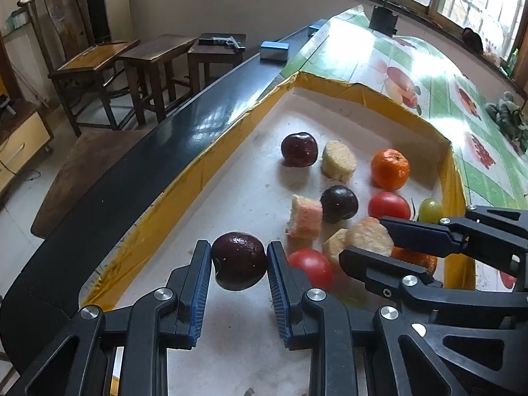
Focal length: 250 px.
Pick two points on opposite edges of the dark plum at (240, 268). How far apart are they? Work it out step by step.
Physical span ~ 3.0 cm
Edge pixels: (233, 231), (245, 289)
Apparent span = sqrt((245 - 233)**2 + (289 - 231)**2) = 59 px
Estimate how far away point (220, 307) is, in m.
0.13
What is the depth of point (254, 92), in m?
0.27
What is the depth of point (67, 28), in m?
0.96
